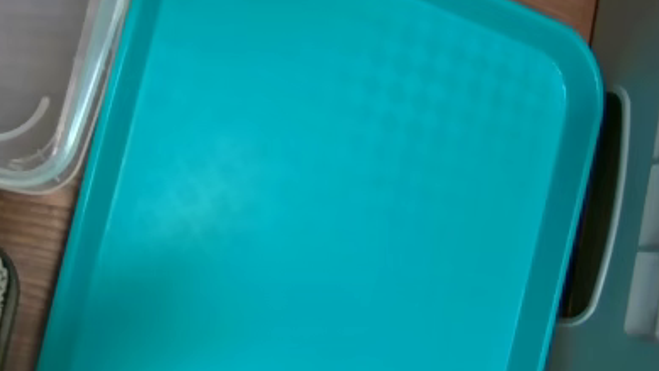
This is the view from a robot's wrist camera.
**Question:** Find the distance between point (299,175) and the camera. [centimetres]
**Answer:** 31.5 cm

**Question:** Distance of point (537,336) from the lens? [centimetres]
**Answer:** 37.2 cm

**Question:** In terms of distance to the camera, which is greater: point (260,4) or point (11,337)?
**Answer:** Point (260,4)

**Question:** For my depth test, please say which of point (19,16) and point (539,114) is the farther object.
**Answer:** Point (539,114)

**Question:** Quick one: depth of point (631,171)? [centimetres]
**Answer:** 36.6 cm

**Question:** How far are point (537,336) and point (260,4) from each other? [centimetres]
**Answer:** 27.0 cm

**Question:** In the actual world, point (631,171) is how far from point (539,114)? [centimetres]
**Answer:** 6.4 cm

**Question:** What's the as-the-crow-flies distance from point (19,16) to point (11,337)? [centimetres]
**Answer:** 15.8 cm

